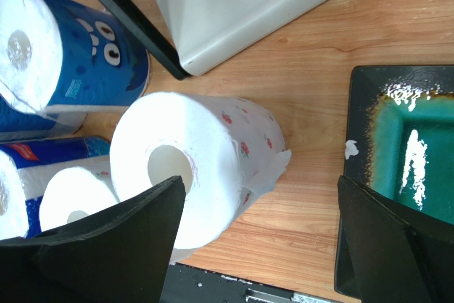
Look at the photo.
The distance from the fingertips to the plain white roll at (78, 194) is 167 mm.
The distance separating the blue-wrapped paper roll at (30, 161) from the fingertips is 252 mm.
